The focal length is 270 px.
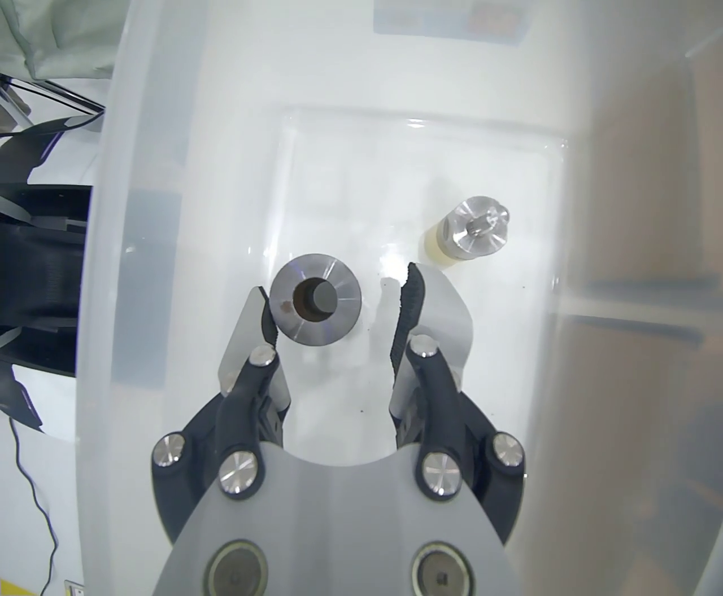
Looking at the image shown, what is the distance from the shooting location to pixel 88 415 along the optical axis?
0.077 m

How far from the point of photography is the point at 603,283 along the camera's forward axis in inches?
4.68

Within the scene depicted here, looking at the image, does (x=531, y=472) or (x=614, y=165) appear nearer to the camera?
(x=614, y=165)

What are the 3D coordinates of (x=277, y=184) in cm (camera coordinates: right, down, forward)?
(-4.6, -6.1, 16.2)

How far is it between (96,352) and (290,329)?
0.060 m

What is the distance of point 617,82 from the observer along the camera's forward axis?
4.16 inches

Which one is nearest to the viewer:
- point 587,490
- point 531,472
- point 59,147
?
point 587,490

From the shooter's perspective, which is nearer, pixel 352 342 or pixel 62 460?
pixel 352 342

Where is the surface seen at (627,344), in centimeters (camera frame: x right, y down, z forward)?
(11.4, 2.4, 10.4)

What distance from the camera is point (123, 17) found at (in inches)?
9.84

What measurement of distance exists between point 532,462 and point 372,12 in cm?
23.1

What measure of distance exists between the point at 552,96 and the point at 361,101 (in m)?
0.097

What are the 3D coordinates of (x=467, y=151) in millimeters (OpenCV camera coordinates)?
(66, -78, 153)

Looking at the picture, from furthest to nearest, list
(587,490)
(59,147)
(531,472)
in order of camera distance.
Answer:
1. (59,147)
2. (531,472)
3. (587,490)

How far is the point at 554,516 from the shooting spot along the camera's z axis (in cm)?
12.5

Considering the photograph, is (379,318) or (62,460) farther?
(62,460)

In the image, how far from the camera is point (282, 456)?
0.060 m

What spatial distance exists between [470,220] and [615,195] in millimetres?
77

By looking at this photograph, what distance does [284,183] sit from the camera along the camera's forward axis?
0.162 metres

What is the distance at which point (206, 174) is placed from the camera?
0.161m

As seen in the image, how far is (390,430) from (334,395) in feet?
0.128

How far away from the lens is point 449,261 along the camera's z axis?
0.153 metres

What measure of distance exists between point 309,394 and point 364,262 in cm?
8.5
